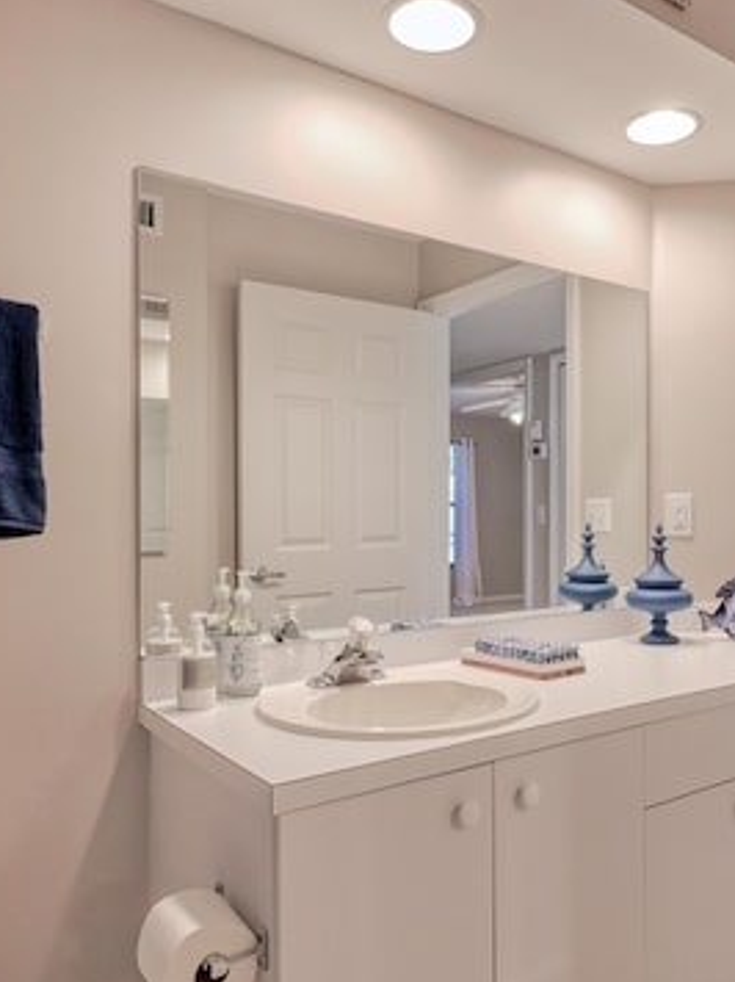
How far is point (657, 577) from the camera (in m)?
2.09
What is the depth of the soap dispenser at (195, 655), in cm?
139.8
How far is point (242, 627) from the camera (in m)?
1.49
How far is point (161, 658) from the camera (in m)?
1.44
